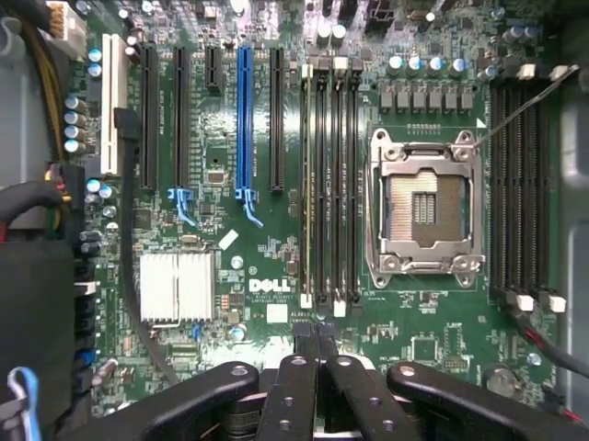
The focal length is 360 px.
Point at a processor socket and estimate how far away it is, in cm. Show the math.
Pixel: (424, 186)
Opposite edges: (423, 143), (424, 273)
Apparent span = sqrt((424 - 423)^2 + (273 - 143)^2) = 130 px
Real span: about 8.3 cm
Distance from the camera = focal length * real span / apparent span = 360 * 8.3 / 130 = 23.0 cm
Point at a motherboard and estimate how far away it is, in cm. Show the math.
Pixel: (324, 179)
Opposite edges: (87, 208), (558, 201)
Apparent span = sqrt((558 - 87)^2 + (208 - 201)^2) = 471 px
Real span: about 30.7 cm
Distance from the camera = focal length * real span / apparent span = 360 * 30.7 / 471 = 23.5 cm
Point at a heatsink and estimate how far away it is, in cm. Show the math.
Pixel: (177, 280)
Opposite edges: (140, 287), (213, 287)
Apparent span = 213 - 140 = 73 px
Real span: about 4.5 cm
Distance from the camera = focal length * real span / apparent span = 360 * 4.5 / 73 = 22.2 cm
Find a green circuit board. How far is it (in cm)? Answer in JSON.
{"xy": [438, 323], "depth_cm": 23.5}
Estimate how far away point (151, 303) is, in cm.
22.4
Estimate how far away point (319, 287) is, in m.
0.230
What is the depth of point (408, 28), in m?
0.236
